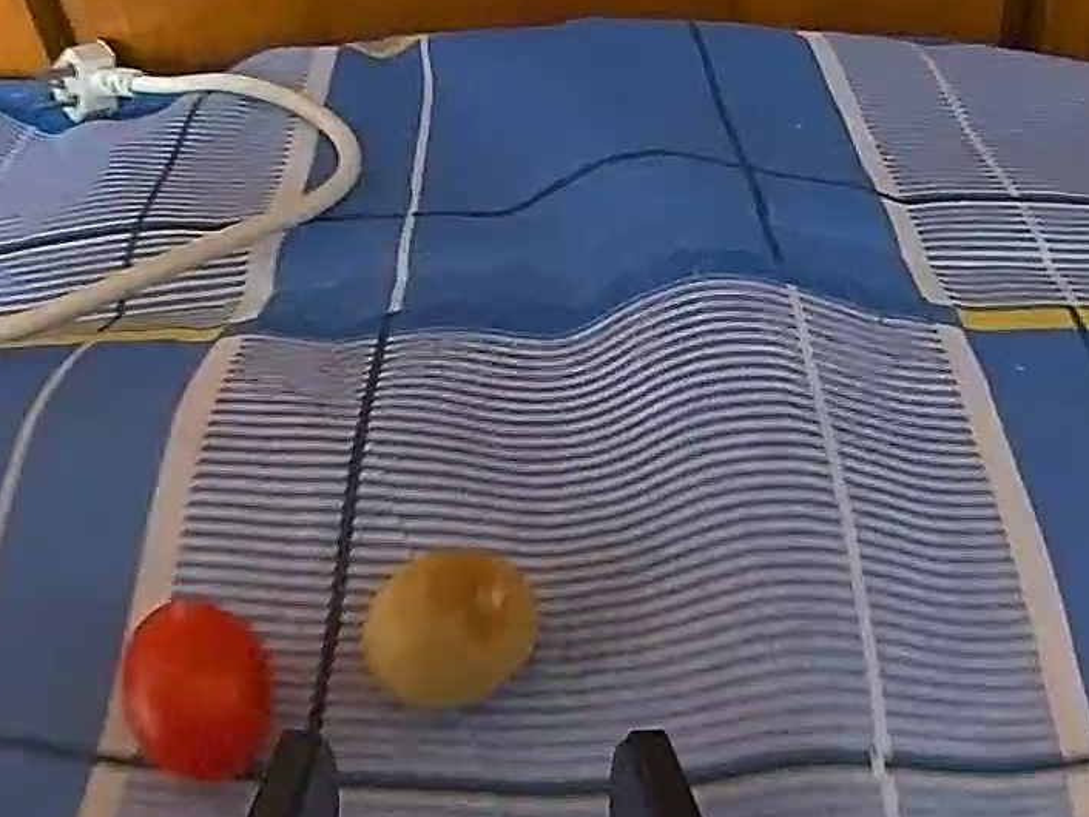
Q: In camera terms, the target is the round yellowish-tan fruit at (449, 626): what left/right, up/down and forward/back move should the small red tomato-like fruit at (198, 689) make to get there?
1) right 1.6 inches, up 0.4 inches, forward 0.0 inches
2) left 1.6 inches, up 0.4 inches, forward 0.0 inches
A: 1
Q: Robot gripper fingers open to 2 inches: is the round yellowish-tan fruit at (449, 626) narrow enough to fit between them?
1) Yes
2) No
A: 1
